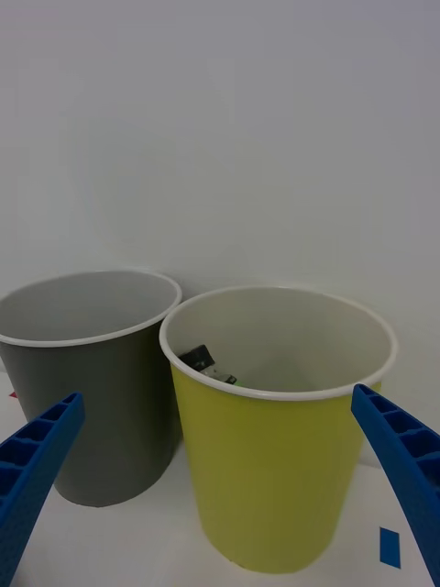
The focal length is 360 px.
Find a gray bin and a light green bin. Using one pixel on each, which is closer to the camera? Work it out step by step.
Gray bin: pixel (102, 432), depth ~ 36.1 cm
Light green bin: pixel (271, 477), depth ~ 28.1 cm
Compare the depths: 28.1 < 36.1
Closer: light green bin
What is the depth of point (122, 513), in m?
0.403
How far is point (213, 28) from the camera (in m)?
0.346
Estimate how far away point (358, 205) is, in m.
0.354
